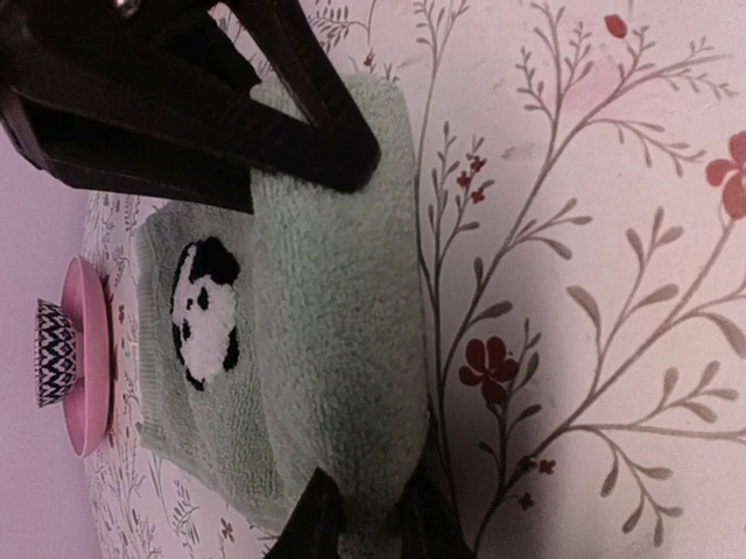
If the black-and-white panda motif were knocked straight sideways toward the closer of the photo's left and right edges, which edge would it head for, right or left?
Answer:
Left
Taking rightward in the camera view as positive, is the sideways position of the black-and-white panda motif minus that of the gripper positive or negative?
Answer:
Negative
